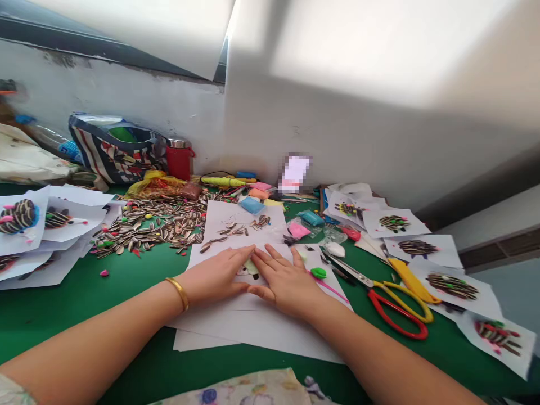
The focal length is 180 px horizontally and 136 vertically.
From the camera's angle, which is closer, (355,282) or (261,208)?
(355,282)

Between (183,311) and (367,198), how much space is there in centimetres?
62.8

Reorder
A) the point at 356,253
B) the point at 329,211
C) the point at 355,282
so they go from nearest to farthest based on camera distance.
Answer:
the point at 355,282 → the point at 356,253 → the point at 329,211

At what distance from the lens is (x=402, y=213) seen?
0.558 m

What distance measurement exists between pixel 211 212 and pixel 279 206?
18.9cm

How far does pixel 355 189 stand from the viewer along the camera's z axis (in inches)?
24.68

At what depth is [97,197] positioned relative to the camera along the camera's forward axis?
356mm

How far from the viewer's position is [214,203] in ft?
1.475

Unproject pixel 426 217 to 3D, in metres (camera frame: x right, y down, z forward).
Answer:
(0.732, 0.094, 0.926)

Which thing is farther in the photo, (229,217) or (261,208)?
(261,208)

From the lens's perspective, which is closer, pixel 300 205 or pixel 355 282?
pixel 355 282

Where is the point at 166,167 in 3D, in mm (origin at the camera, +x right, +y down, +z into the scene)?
(-323, -145, 530)

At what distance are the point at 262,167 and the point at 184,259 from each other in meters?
0.445

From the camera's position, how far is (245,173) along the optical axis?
59.9cm

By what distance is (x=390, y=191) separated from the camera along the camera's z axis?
76.1 centimetres

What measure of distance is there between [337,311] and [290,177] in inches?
18.55

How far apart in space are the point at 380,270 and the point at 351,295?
13.6cm

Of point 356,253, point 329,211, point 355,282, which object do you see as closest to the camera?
point 355,282

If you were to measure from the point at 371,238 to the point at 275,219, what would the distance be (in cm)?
27.0

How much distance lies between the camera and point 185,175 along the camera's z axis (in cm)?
53.9

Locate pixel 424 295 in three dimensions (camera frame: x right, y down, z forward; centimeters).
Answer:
(32.0, 26.0, 40.4)

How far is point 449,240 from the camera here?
0.486m

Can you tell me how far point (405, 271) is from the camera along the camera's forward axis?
44.6cm
